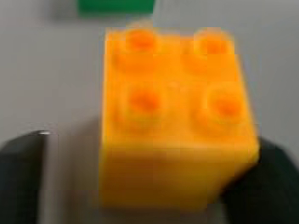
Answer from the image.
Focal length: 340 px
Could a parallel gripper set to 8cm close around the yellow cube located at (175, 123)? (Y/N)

Y

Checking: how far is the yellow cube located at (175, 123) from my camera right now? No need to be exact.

I'd estimate 7cm.

